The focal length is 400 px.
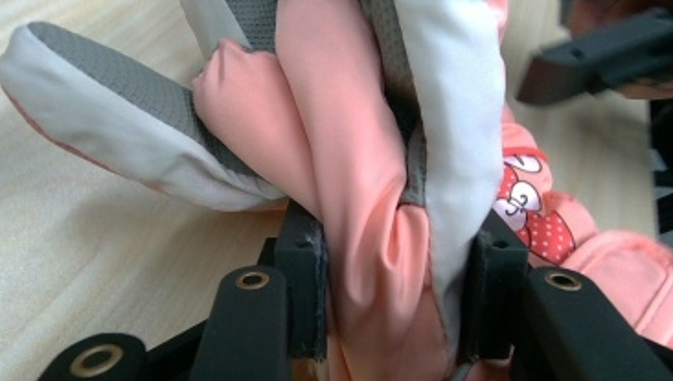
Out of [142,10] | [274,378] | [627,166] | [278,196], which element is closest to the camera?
[274,378]

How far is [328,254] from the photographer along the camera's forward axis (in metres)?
0.08

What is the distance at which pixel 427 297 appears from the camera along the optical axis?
0.08m

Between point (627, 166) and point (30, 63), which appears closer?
point (30, 63)

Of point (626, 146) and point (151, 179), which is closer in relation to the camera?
point (151, 179)

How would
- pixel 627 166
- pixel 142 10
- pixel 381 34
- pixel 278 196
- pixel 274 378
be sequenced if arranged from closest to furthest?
1. pixel 274 378
2. pixel 381 34
3. pixel 278 196
4. pixel 142 10
5. pixel 627 166

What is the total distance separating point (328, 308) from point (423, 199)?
0.100 feet

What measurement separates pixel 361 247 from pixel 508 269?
2.8 cm

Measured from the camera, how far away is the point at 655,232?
23.2cm

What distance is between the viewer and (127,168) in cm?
8.2

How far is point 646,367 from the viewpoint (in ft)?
0.16

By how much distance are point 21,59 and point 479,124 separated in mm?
79

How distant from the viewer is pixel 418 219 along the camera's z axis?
76mm

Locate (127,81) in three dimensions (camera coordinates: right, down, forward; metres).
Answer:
(-0.040, -0.021, 0.077)

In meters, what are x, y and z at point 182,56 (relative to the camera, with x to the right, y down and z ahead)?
(-0.058, -0.051, 0.152)

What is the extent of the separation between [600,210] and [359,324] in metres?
0.20

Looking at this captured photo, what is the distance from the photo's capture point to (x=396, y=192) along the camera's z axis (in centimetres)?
7.7

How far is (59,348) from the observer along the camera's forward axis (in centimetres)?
10.1

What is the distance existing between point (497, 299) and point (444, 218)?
18 millimetres

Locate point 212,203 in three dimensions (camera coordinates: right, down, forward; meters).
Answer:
(-0.029, 0.003, 0.094)

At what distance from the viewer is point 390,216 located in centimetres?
7.5

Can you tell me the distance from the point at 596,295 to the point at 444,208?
0.03m

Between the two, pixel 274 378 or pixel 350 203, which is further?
pixel 350 203
